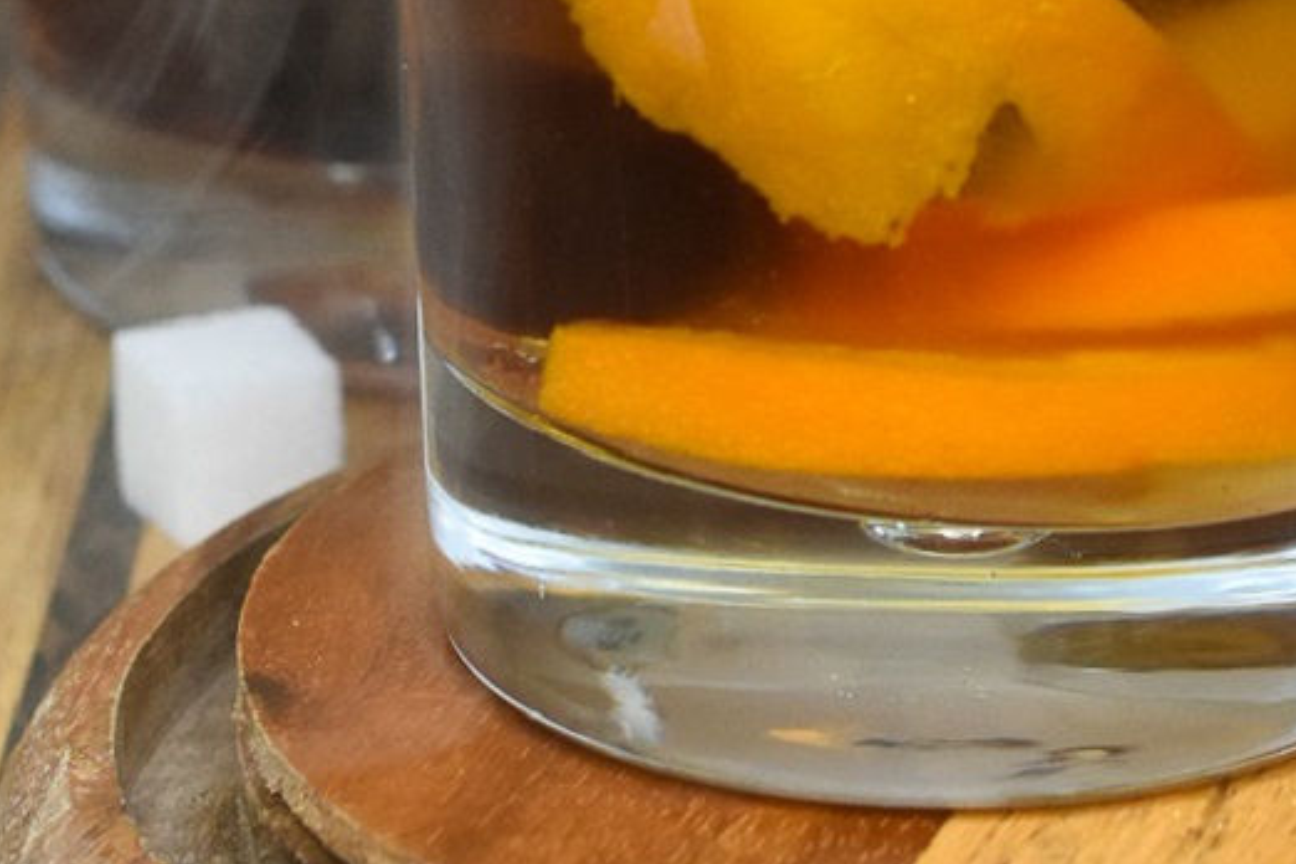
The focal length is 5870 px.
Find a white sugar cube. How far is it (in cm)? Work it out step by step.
Location: (222, 415)
Endpoints: (117, 487), (326, 351)
Span in pixels = sqrt((326 - 117)**2 + (487 - 351)**2) = 249 px
True span ~ 2.2 cm
Distance from the camera = focal length * true span / span in pixels = 5870 * 2.2 / 249 = 51.9 cm
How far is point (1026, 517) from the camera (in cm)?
41.1
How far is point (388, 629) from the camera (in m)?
0.443
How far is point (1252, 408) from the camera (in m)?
0.414
